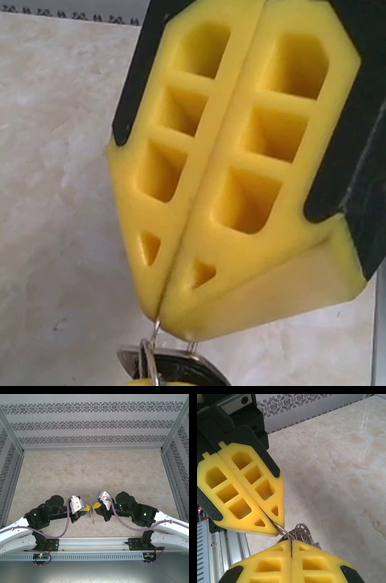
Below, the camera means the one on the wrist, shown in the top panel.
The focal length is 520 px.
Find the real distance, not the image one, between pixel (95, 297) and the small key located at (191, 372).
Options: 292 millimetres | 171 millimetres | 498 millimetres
292 millimetres
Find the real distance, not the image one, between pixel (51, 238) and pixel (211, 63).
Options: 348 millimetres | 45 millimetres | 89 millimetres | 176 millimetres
348 millimetres
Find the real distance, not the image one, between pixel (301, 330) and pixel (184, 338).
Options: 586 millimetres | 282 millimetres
282 millimetres
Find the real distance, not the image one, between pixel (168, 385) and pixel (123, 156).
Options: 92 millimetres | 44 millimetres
44 millimetres
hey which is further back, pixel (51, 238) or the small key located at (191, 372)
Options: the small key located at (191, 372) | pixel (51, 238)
pixel (51, 238)
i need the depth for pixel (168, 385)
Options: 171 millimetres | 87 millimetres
87 millimetres
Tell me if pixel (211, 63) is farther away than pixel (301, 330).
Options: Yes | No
No
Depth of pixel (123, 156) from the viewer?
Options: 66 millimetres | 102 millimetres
102 millimetres
